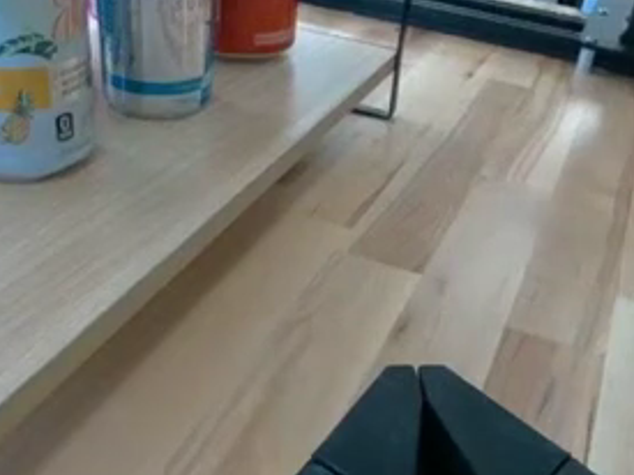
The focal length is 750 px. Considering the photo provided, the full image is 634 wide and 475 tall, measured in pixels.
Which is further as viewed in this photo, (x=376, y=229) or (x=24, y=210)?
(x=376, y=229)

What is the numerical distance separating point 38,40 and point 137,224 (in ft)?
0.242

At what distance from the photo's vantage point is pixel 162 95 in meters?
0.358

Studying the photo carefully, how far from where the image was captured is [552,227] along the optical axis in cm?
39.8

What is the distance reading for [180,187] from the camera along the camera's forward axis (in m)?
0.311

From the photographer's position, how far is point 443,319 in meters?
0.322

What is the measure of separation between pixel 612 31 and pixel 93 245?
0.532 m

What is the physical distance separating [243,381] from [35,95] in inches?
5.15

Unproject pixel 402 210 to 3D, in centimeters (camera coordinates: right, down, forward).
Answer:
(4.6, -1.4, 40.0)

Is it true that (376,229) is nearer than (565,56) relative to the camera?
Yes

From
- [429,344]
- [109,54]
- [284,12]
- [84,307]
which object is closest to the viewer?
[84,307]

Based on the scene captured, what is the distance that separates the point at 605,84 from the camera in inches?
23.79

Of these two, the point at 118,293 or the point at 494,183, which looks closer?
the point at 118,293

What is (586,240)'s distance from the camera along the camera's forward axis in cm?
38.9

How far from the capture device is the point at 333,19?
2.273ft

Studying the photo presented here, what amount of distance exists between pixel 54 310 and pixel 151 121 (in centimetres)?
14.8

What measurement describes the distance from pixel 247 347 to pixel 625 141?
336 millimetres

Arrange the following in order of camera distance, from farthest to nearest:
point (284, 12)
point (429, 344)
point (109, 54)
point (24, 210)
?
point (284, 12) → point (109, 54) → point (429, 344) → point (24, 210)

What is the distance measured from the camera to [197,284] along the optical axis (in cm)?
33.0

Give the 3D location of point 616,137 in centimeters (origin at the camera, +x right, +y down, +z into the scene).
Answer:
(20.9, -7.0, 51.2)

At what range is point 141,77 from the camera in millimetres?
354

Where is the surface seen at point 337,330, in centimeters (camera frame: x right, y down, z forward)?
(0.9, 3.9, 31.0)

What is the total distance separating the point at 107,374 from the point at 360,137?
25.4 centimetres
